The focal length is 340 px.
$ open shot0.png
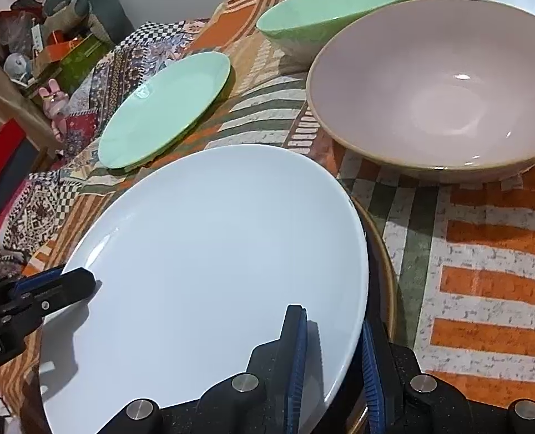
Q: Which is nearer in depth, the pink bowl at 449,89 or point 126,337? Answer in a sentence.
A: The nearer one is point 126,337.
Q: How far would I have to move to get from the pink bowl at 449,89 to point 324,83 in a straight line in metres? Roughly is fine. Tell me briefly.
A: approx 0.09 metres
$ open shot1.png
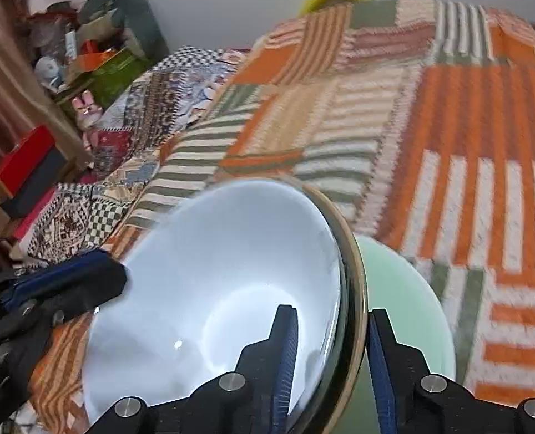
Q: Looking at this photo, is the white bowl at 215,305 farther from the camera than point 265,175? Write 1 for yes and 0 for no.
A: 0
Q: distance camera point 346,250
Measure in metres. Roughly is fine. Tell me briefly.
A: About 0.13 metres.
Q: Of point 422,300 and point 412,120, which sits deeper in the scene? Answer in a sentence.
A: It would be point 412,120.
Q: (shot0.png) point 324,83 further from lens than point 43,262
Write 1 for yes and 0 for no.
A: 0
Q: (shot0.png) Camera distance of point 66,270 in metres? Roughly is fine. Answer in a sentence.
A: I'd say 0.20 metres.
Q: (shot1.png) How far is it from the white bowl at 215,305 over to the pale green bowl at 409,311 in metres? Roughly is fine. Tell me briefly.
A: Roughly 0.10 metres.
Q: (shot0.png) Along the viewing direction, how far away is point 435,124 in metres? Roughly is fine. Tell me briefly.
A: Roughly 0.19 metres from the viewpoint.
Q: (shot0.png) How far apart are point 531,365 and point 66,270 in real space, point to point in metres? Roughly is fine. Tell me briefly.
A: Roughly 0.27 metres.
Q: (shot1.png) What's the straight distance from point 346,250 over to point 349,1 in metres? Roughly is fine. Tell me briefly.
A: Around 1.51 metres, point to point.
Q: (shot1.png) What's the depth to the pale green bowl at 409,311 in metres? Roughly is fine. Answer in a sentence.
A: I'd estimate 0.17 metres.
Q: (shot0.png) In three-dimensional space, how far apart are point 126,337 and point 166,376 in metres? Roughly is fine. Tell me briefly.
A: Looks like 0.04 metres.
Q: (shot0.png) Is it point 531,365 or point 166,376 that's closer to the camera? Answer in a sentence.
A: I'd say point 531,365.
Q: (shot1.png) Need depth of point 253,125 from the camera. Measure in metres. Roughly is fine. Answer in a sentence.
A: I'd estimate 0.42 metres.
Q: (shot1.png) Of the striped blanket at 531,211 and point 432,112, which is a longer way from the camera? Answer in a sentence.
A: Point 432,112 is deeper.
